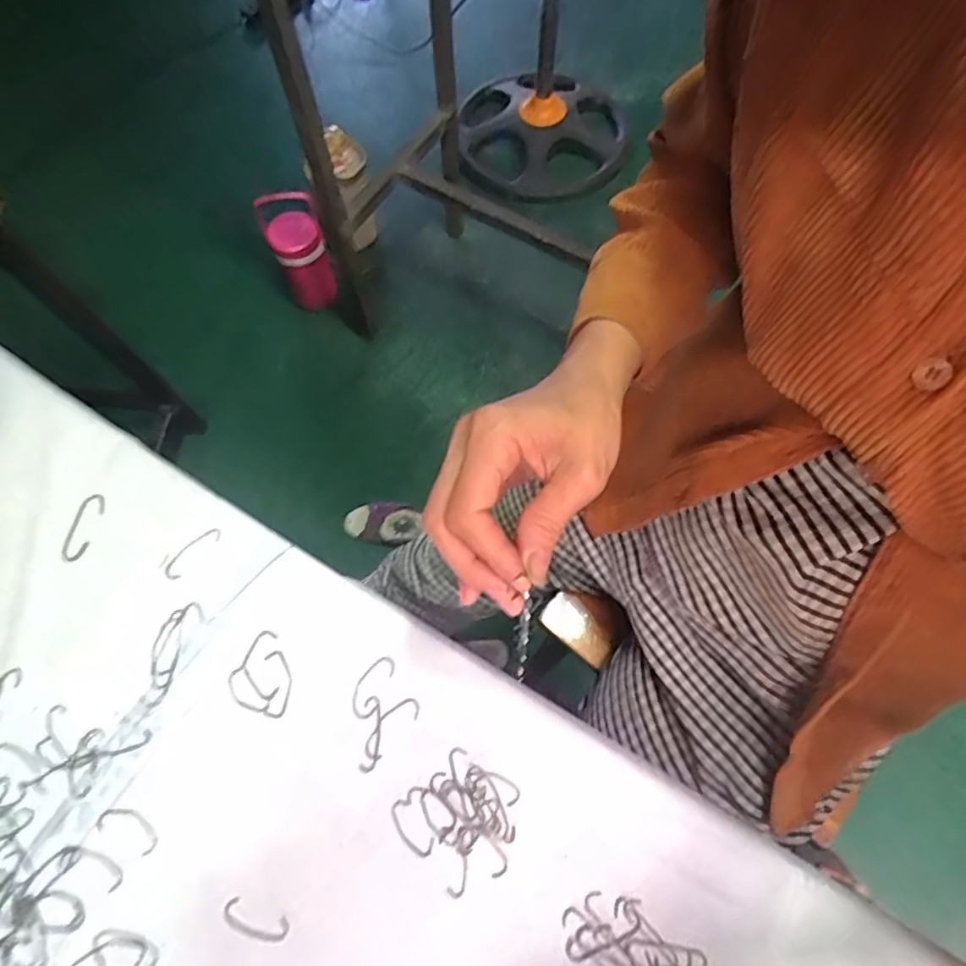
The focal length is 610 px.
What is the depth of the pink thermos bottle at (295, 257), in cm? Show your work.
Edges: (280, 191), (317, 311)
True size ~ 27.6 cm
Apparent size = sqrt((317 - 280)**2 + (311 - 191)**2) = 126 px
Depth = focal length * true size / apparent size = 610 * 27.6 / 126 = 133.6 cm
